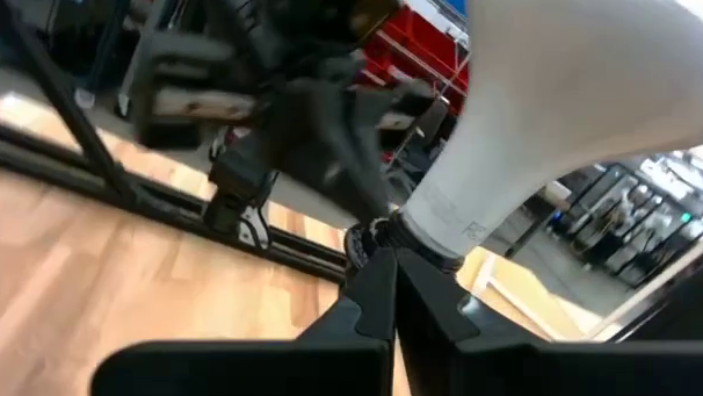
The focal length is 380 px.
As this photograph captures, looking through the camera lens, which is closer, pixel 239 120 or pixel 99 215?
pixel 239 120

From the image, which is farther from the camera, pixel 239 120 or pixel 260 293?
pixel 260 293

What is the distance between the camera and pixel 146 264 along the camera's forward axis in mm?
453

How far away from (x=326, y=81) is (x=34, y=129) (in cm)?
52.4

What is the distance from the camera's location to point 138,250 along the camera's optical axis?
0.462m

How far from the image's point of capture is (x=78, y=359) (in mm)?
330

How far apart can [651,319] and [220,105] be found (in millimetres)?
1356

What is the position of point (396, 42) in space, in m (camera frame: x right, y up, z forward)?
(0.346, 1.200, 2.874)

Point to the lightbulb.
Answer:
(588, 91)

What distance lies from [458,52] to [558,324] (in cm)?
255.8

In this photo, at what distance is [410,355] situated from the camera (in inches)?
3.33

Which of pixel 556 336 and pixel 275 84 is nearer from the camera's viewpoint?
pixel 275 84

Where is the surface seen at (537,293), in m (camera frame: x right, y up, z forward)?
(0.615, -0.314, 1.219)

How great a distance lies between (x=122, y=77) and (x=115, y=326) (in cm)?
216.1

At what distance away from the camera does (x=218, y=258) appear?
0.526 metres

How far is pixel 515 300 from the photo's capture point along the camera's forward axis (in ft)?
3.413

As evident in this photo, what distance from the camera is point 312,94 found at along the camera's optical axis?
0.203 meters

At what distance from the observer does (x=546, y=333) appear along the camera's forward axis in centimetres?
97.5
